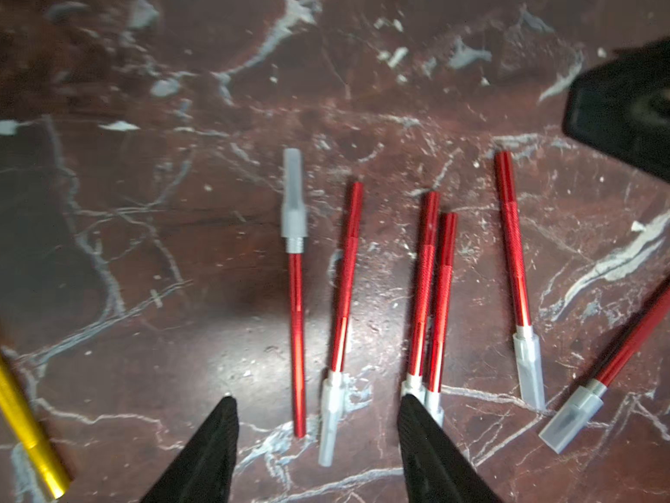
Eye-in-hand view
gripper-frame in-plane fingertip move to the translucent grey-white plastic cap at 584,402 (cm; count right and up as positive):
(16.4, -7.3)
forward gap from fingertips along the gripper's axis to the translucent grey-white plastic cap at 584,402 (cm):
5.4
